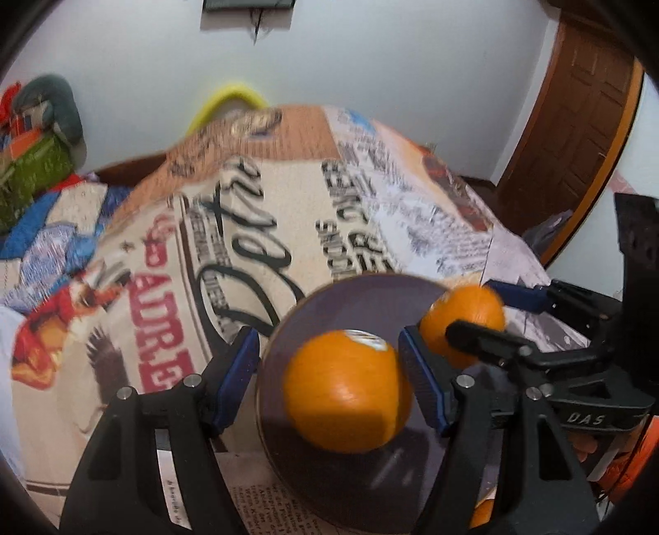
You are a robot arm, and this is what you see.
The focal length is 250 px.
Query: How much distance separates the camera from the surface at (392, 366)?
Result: Approximately 4.1 inches.
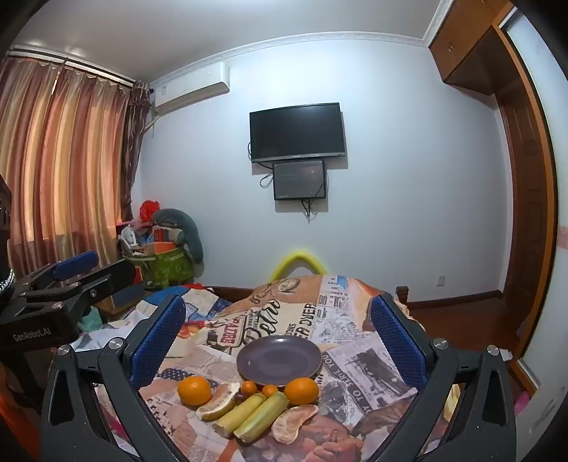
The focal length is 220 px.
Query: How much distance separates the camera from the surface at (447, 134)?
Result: Approximately 50.4 inches.
